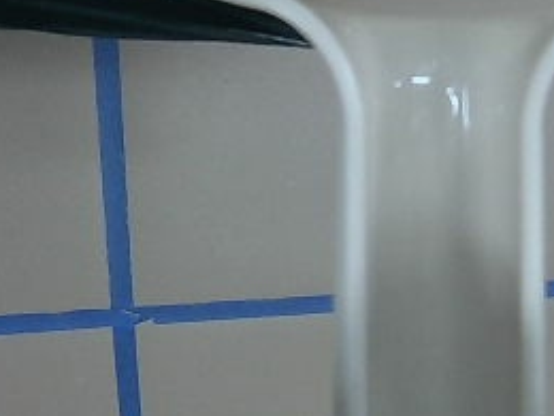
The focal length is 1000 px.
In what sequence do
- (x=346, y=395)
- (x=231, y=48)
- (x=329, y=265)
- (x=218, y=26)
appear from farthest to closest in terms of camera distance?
1. (x=329, y=265)
2. (x=231, y=48)
3. (x=218, y=26)
4. (x=346, y=395)

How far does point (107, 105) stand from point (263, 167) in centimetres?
6.6

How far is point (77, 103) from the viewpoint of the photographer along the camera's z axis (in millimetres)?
393

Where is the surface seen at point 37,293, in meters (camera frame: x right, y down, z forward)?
(-0.099, 0.036, 0.424)

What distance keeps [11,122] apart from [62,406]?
0.13 m

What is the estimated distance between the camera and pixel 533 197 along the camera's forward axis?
0.14 metres

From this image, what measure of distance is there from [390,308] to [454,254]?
12 mm

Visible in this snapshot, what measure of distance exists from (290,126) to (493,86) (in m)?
0.26

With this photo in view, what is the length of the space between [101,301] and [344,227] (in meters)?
0.30

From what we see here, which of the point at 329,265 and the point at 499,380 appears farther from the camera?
the point at 329,265

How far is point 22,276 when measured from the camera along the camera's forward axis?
41.9cm

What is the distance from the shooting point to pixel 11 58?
0.38 m

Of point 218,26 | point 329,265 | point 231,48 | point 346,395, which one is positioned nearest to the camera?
point 346,395

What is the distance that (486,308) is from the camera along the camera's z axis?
5.56 inches

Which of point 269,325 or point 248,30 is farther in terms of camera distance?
point 269,325

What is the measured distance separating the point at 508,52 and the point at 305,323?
1.012ft

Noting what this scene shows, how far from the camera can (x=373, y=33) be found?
0.15 metres

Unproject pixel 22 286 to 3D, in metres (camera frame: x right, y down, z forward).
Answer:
(-0.104, 0.033, 0.421)

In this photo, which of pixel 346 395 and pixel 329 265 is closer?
pixel 346 395

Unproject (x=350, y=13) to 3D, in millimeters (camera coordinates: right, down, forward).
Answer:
(11, -29, 148)

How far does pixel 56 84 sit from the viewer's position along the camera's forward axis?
0.39 meters

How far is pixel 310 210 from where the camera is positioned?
42.3cm

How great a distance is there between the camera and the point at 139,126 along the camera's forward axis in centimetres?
40.0
